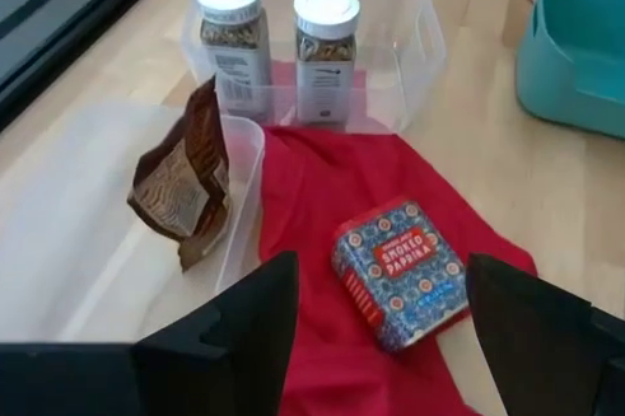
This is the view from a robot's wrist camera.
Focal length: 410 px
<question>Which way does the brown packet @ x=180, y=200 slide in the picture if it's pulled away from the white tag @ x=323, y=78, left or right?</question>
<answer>Left</answer>
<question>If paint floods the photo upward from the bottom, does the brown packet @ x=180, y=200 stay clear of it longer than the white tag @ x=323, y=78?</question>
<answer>No</answer>
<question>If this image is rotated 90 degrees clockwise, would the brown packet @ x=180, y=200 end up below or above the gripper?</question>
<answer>Above</answer>
